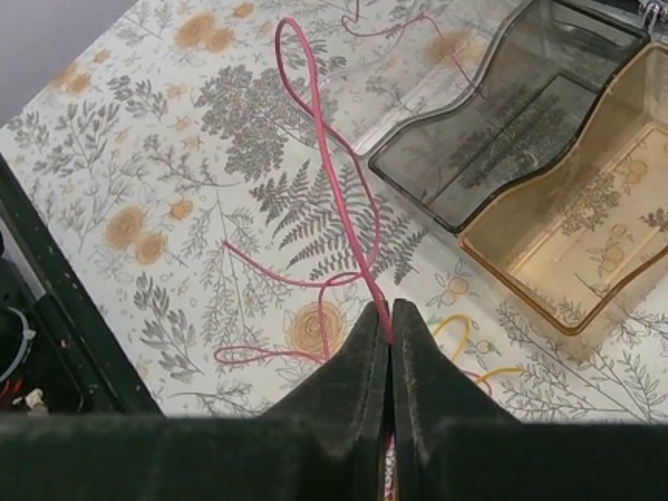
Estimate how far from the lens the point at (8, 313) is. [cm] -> 49.4 cm
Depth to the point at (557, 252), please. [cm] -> 35.4 cm
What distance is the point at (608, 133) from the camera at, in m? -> 0.347 m
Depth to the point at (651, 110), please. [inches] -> 14.1 in
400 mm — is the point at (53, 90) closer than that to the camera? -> No
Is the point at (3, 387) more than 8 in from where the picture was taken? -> Yes
